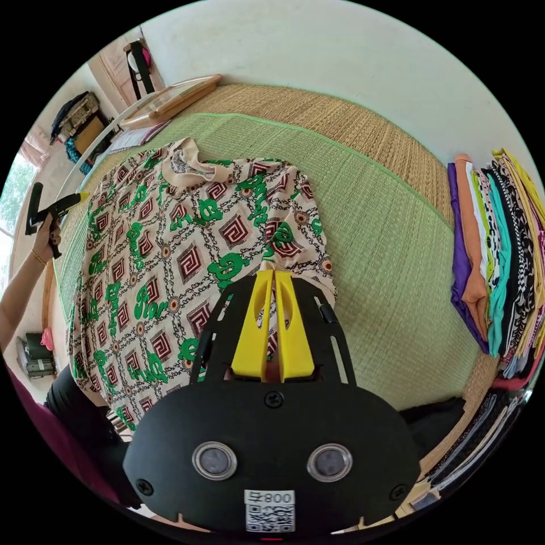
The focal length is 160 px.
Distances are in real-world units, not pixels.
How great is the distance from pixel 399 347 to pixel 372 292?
94mm

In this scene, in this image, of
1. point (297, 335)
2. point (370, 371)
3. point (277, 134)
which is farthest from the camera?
point (277, 134)

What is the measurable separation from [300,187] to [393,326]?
0.794ft

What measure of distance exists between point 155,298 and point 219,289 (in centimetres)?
11.2

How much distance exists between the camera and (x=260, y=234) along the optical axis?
212mm

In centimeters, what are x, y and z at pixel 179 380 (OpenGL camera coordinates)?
(-13.8, -15.2, -17.9)

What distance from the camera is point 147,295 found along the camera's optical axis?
0.674 feet

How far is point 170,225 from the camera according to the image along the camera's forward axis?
22.5cm

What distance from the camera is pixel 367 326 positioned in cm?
18.4

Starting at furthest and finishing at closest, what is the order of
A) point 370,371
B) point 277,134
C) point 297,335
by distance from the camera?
point 277,134 → point 370,371 → point 297,335

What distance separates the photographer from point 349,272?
0.640 ft

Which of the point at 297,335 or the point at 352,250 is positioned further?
the point at 352,250

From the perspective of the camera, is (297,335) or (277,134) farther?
(277,134)

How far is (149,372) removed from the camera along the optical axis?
7.14 inches

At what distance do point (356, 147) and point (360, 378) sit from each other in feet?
1.329

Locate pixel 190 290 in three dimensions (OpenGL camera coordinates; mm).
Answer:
(-116, -19, -204)

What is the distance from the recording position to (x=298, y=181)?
0.217m

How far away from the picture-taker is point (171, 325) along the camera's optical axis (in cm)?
19.5

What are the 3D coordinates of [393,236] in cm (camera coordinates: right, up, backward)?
(18.3, 6.1, -20.0)

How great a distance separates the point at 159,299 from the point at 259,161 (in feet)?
0.881

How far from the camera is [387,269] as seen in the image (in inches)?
7.62

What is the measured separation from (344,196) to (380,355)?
9.26 inches

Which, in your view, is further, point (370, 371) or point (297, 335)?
point (370, 371)
